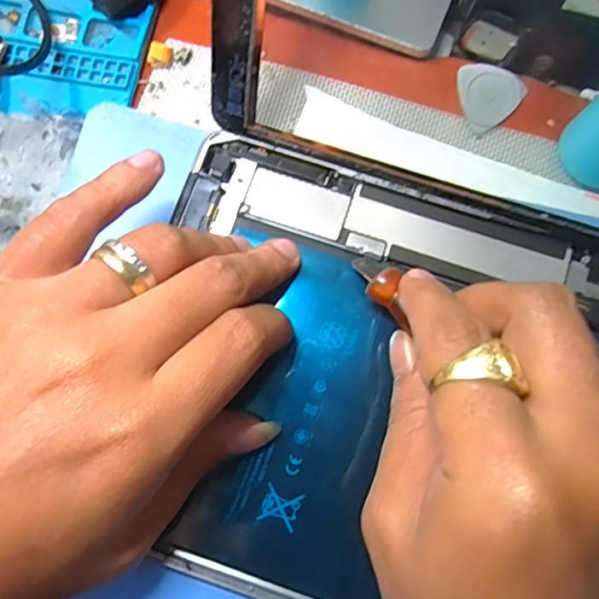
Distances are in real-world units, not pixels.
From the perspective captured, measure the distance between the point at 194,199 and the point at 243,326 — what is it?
0.078 meters

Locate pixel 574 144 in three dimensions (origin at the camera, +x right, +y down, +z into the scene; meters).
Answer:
(0.116, -0.065, 0.214)

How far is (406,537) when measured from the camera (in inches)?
5.50

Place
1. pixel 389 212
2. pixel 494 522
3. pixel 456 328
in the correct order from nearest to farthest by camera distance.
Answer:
pixel 494 522, pixel 456 328, pixel 389 212

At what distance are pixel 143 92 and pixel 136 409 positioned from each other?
162 millimetres

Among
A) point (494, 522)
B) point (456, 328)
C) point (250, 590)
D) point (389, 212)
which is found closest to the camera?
point (494, 522)

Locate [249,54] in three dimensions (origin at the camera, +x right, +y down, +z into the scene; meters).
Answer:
(-0.018, -0.090, 0.188)

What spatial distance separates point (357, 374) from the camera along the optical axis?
200 mm

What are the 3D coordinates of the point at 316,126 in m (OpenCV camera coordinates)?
(0.008, -0.078, 0.231)

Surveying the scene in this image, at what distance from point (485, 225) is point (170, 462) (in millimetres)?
154

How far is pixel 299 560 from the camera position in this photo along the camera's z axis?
0.187 m

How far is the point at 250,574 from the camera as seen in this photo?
185 millimetres

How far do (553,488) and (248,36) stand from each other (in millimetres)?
170

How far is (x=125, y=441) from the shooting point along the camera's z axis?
13.2 cm

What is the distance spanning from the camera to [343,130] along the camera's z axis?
0.232 metres

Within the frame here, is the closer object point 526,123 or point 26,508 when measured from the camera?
point 26,508

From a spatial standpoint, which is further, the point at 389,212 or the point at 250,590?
the point at 389,212

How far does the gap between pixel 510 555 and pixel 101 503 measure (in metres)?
0.101

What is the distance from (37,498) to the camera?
12.8 cm

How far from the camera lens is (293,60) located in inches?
9.37

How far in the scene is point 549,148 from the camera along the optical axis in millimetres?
226

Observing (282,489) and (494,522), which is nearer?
(494,522)

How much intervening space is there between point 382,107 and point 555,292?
0.420ft
